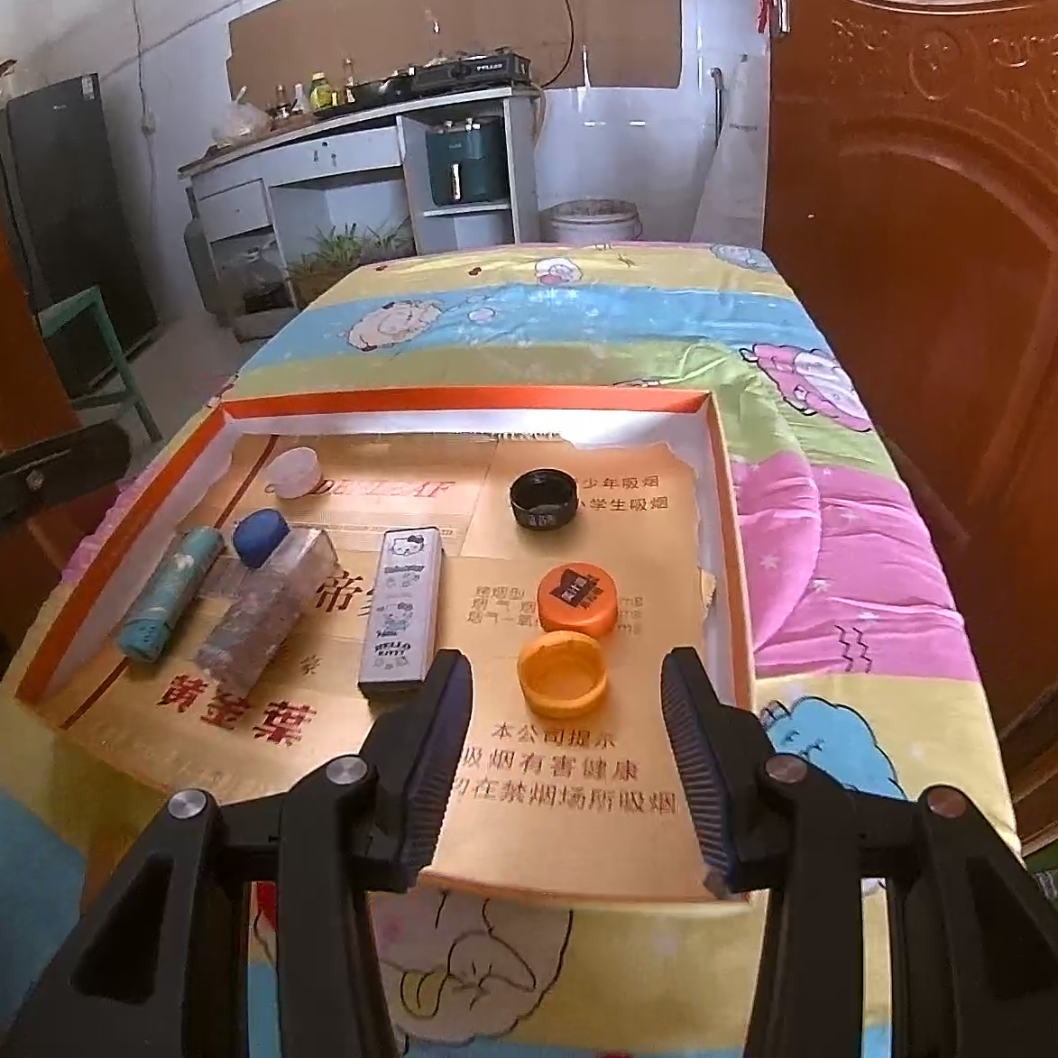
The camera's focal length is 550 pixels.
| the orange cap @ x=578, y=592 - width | 2.9 centimetres |
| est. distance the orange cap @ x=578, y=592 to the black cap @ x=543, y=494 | 6.1 centimetres |
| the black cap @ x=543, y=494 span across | 3.0 centimetres |
